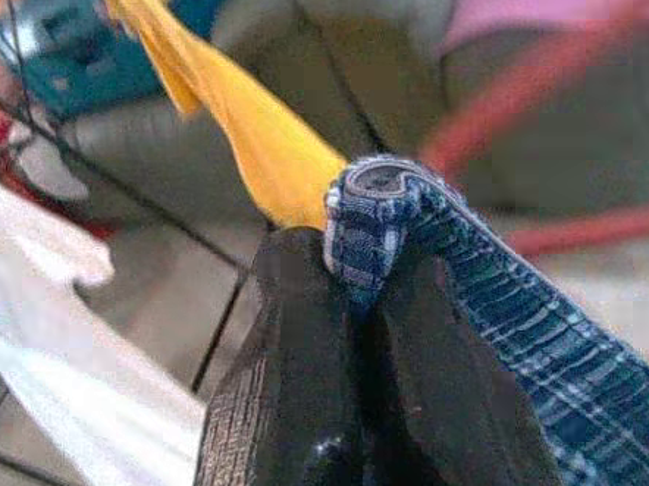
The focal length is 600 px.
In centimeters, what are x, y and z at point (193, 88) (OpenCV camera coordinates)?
(-15.9, -18.6, 71.0)

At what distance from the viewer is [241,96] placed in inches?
24.50

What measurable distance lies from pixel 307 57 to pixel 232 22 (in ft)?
0.455

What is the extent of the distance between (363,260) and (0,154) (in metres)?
1.251

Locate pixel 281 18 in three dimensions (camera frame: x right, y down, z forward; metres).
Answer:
(-0.068, -0.345, 0.906)

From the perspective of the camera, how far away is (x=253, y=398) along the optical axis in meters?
0.064

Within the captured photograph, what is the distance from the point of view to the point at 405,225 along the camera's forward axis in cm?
7.9

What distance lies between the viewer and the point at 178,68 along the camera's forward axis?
70.3cm

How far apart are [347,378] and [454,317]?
0.62 inches

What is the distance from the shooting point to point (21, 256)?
580 mm

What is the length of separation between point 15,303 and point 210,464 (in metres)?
0.537

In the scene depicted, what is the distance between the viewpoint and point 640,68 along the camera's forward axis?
0.706 m

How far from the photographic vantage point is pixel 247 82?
630 millimetres

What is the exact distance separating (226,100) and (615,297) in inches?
25.95

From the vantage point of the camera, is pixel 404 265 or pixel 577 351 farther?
pixel 577 351

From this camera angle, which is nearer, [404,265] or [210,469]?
[210,469]

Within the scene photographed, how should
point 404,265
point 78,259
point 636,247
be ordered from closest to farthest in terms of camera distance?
point 404,265 < point 78,259 < point 636,247

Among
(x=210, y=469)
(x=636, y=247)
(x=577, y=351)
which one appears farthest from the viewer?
(x=636, y=247)

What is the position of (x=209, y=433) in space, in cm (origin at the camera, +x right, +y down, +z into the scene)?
(-1.3, 2.1, 6.6)

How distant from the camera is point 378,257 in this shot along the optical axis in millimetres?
77

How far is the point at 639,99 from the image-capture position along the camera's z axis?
73.9cm

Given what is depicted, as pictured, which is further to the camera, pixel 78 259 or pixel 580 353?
pixel 78 259

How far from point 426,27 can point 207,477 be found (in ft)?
2.712
